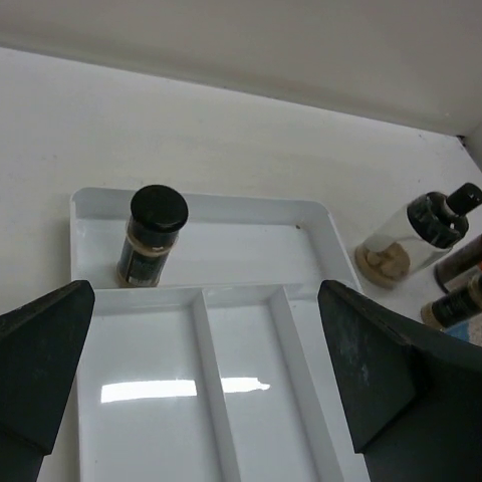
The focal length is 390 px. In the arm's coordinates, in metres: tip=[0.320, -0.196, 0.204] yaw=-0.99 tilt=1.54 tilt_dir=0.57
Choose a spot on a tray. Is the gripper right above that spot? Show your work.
Tray: pixel (154, 432)
Spot straight below the gripper: (123, 415)
Gap right in the image ≈ 0.024 m
Gap up in the image ≈ -0.010 m
Image right, in the arm's axes = (cos(yaw), sin(yaw)) = (cos(-0.99), sin(-0.99)) = (0.549, -0.836)
Image up, in the arm's axes = (-sin(yaw), cos(yaw)) = (0.836, 0.549)
Move = gap right × image right + gap up × image up = 0.024 × (0.549, -0.836) + (-0.010) × (0.836, 0.549) = (0.005, -0.026) m
New position = tip + move = (0.320, -0.196) + (0.005, -0.026) = (0.325, -0.222) m
Length of the move = √(0.005² + (-0.026)²) = 0.026 m
Lined up (within 0.02 m)? 0.026 ≥ 0.02, so no
